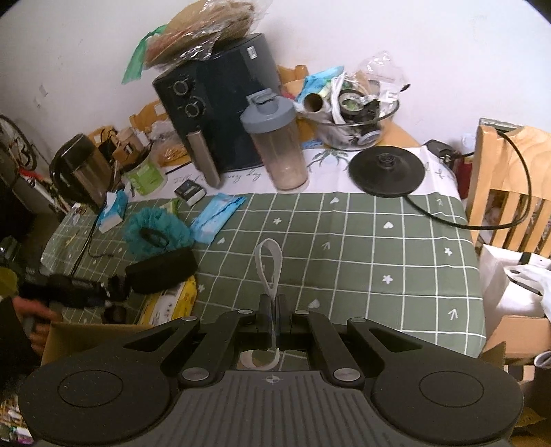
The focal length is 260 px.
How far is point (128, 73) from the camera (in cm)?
30.8
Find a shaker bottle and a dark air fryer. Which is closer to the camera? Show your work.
Shaker bottle: pixel (268, 117), depth ≈ 35.7 cm
Dark air fryer: pixel (203, 95), depth ≈ 43.2 cm
Depths: 35.7 < 43.2
Closer: shaker bottle
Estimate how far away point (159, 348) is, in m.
0.064
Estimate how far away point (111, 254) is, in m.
0.556
